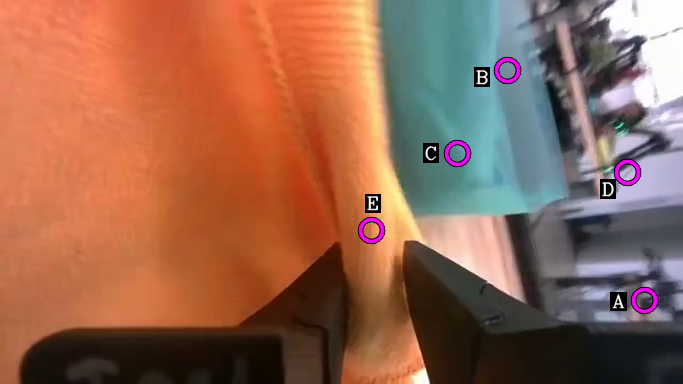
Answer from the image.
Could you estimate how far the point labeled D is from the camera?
3.15 metres
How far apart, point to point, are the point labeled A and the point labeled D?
1.14 metres
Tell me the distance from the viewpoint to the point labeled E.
0.09 metres
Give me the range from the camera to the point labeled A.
2.91 metres
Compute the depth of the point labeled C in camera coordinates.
0.19 metres
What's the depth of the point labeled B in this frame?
0.34 metres
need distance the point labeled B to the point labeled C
0.20 metres
